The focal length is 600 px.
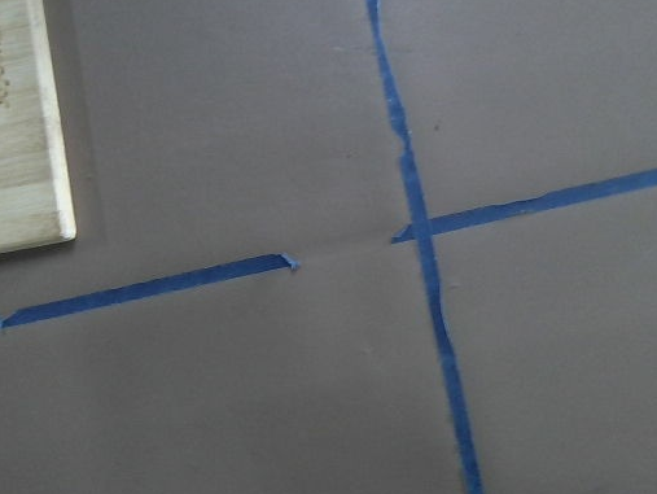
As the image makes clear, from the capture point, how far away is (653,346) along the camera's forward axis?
35.9cm

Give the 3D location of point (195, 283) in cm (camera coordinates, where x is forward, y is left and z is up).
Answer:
(36.9, 8.3, -2.2)

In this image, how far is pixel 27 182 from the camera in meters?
0.357

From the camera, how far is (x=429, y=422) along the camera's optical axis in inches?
14.29

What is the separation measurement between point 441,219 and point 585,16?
0.149 metres

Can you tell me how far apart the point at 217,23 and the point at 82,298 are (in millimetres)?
191

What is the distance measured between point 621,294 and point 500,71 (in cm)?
15.1

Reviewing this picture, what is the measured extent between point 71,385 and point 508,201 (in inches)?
11.48

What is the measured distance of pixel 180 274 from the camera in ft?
1.212

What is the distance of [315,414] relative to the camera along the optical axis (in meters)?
0.366

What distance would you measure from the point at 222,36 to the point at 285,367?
209 mm

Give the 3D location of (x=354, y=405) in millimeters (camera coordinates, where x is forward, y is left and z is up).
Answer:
(365, -16, -96)

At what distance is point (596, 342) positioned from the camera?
360 mm

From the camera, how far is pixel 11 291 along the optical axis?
14.68 inches

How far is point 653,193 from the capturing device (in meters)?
0.359

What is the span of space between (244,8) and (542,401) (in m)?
0.300

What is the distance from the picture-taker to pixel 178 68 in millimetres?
371

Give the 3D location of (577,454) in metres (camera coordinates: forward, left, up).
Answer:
(0.360, -0.147, -0.122)
